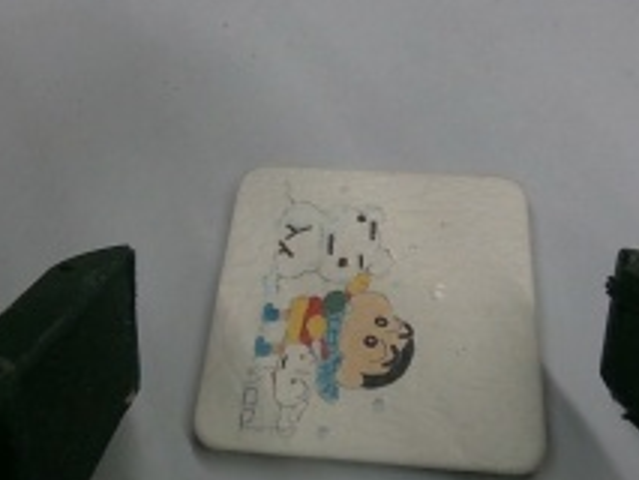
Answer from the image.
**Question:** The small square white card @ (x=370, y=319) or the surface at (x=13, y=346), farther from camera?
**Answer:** The small square white card @ (x=370, y=319).

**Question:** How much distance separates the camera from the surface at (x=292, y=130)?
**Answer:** Around 14.9 centimeters.

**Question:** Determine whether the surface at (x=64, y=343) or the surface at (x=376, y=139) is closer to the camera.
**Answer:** The surface at (x=64, y=343).

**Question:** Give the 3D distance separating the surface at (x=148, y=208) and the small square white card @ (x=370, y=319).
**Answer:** Around 5.6 centimeters.

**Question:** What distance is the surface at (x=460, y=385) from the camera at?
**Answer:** Around 11.2 centimeters.

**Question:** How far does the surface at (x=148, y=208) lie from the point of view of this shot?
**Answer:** Around 14.1 centimeters.

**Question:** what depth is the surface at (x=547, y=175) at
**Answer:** Around 13.8 centimeters.

